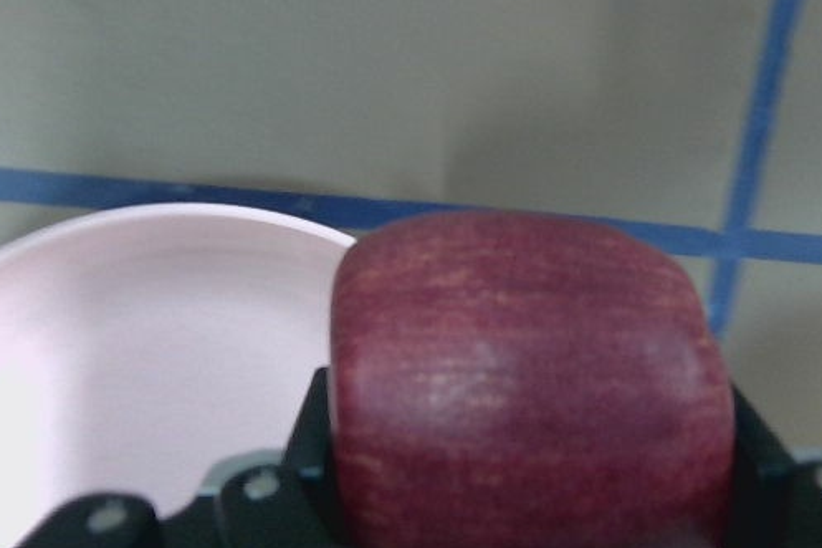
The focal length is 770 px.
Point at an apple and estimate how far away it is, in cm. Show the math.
Position in the image: (533, 394)
Endpoints: (333, 417), (731, 417)
Span in the image = 731 - 333 = 398 px
Physical span ≈ 6.5 cm
Distance from the camera = focal length · physical span / span in the image = 770 · 6.5 / 398 = 12.6 cm
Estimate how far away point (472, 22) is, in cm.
22.9
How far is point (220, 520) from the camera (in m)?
0.101
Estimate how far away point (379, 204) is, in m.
0.237
